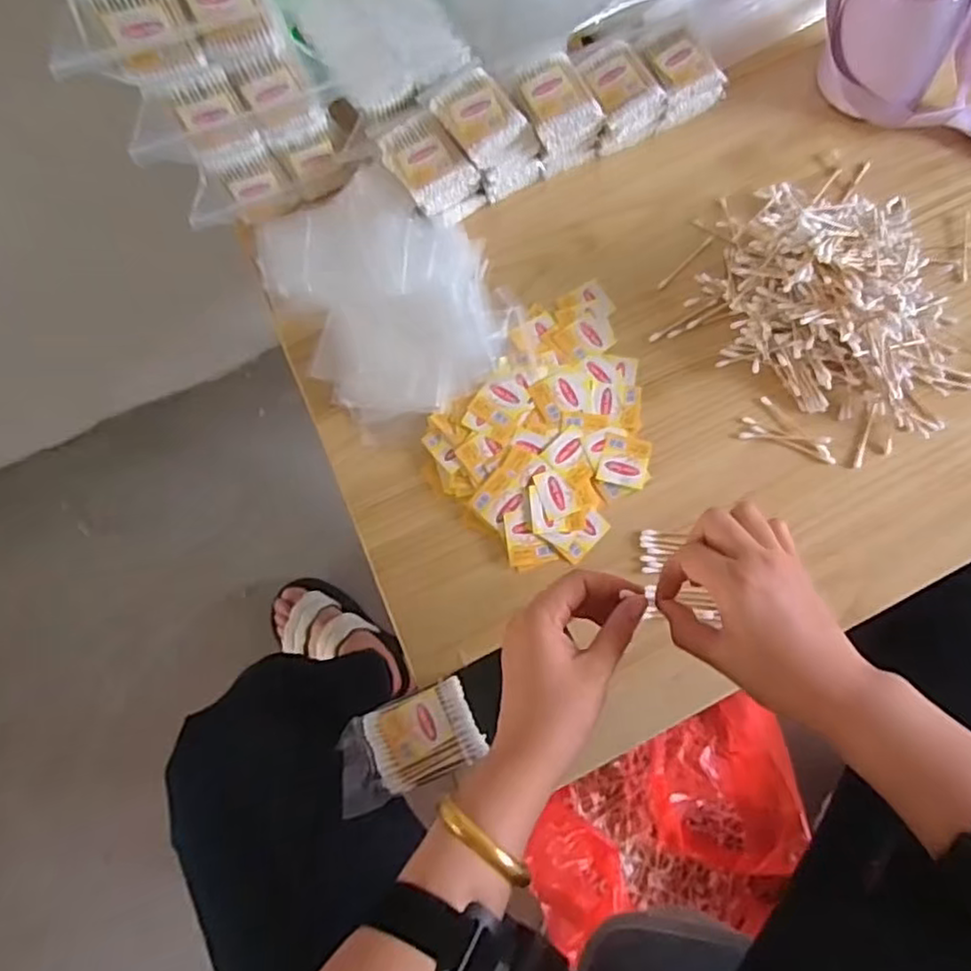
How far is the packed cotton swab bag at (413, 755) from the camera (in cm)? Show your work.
Edges: (343, 803), (487, 738)
True span ≈ 11.4 cm
Apparent span = √((487 − 343)² + (803 − 738)²) = 158 px
Focal length ≈ 670 px
Depth = focal length × true span / apparent span = 670 × 11.4 / 158 = 48.3 cm
